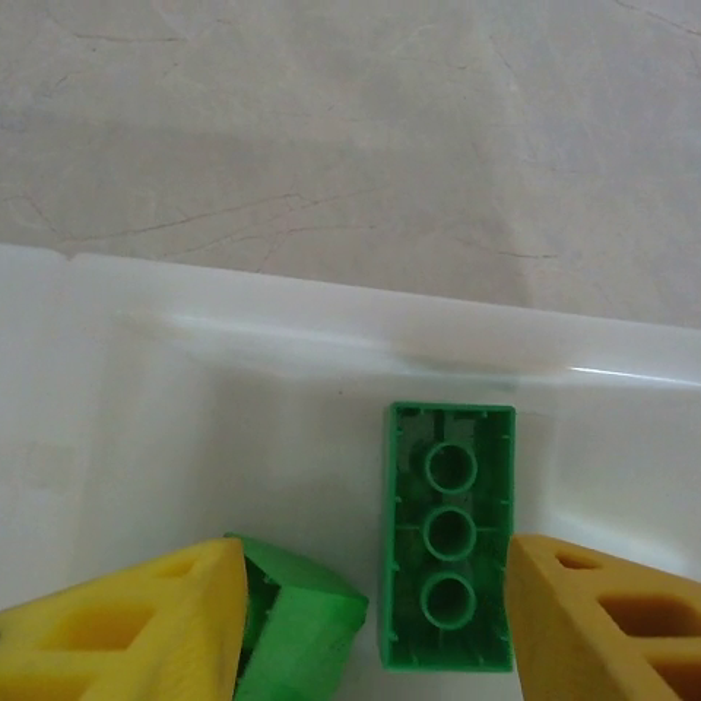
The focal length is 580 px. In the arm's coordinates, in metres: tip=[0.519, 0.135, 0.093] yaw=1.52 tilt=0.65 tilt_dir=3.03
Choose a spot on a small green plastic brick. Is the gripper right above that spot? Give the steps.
Small green plastic brick: pixel (451, 451)
Going straight down, the gripper lands at: (362, 524)
Gap right in the picture ≈ 0.022 m
Gap up in the picture ≈ 0.019 m
Picture right, in the arm's axes = (cos(yaw), sin(yaw)) = (cos(1.52), sin(1.52)) = (0.051, 0.999)
Picture up, in the arm's axes = (-sin(yaw), cos(yaw)) = (-0.999, 0.051)
Move = gap right · picture right + gap up · picture up = 0.022 · (0.051, 0.999) + 0.019 · (-0.999, 0.051) = (-0.018, 0.023) m
Goal = tip + move = (0.519, 0.135) + (-0.018, 0.023) = (0.501, 0.158) m
Distance to move = √((-0.018)² + 0.023²) = 0.029 m
Lined up (within 0.02 m)? 0.029 ≥ 0.02, so no
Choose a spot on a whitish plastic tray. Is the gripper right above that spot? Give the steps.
Whitish plastic tray: pixel (114, 412)
Going straight down, the gripper lands at: (362, 524)
Gap right in the picture ≈ -0.041 m
Gap up in the picture ≈ 0.025 m
Picture right, in the arm's axes = (cos(yaw), sin(yaw)) = (cos(1.52), sin(1.52)) = (0.051, 0.999)
Picture up, in the arm's axes = (-sin(yaw), cos(yaw)) = (-0.999, 0.051)
Move = gap right · picture right + gap up · picture up = -0.041 · (0.051, 0.999) + 0.025 · (-0.999, 0.051) = (-0.027, -0.040) m
Goal = tip + move = (0.519, 0.135) + (-0.027, -0.040) = (0.492, 0.095) m
Distance to move = √((-0.027)² + (-0.040)²) = 0.048 m
Lined up (within 0.02 m)? 0.048 ≥ 0.02, so no
